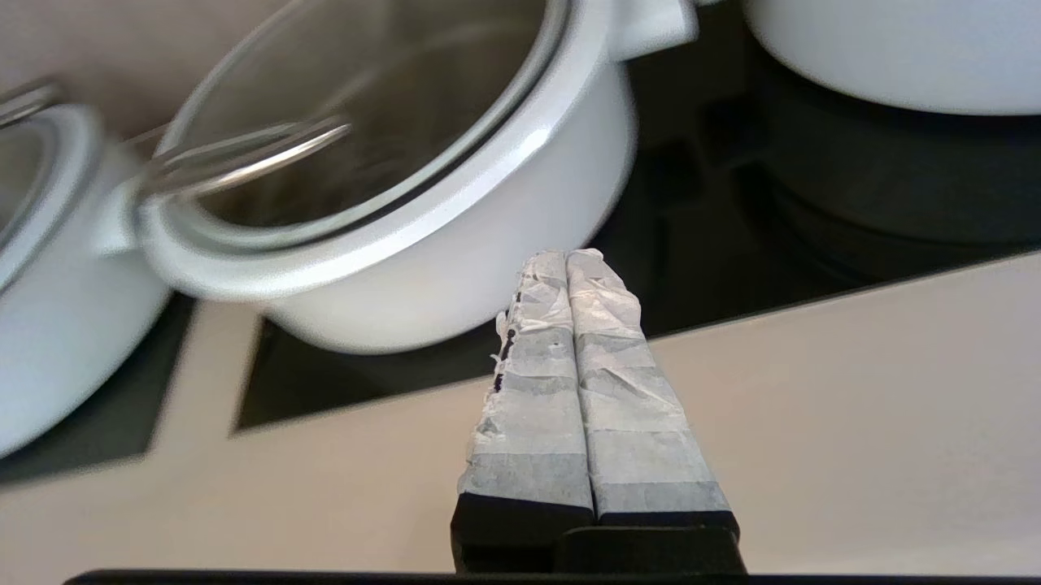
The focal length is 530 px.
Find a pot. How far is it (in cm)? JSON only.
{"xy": [381, 277], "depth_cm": 28.8}
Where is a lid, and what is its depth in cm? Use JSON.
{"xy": [367, 90], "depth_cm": 43.6}
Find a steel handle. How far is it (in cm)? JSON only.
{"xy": [182, 177], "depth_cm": 33.5}
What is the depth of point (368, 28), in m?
0.432
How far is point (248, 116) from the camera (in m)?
0.403
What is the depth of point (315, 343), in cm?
38.4
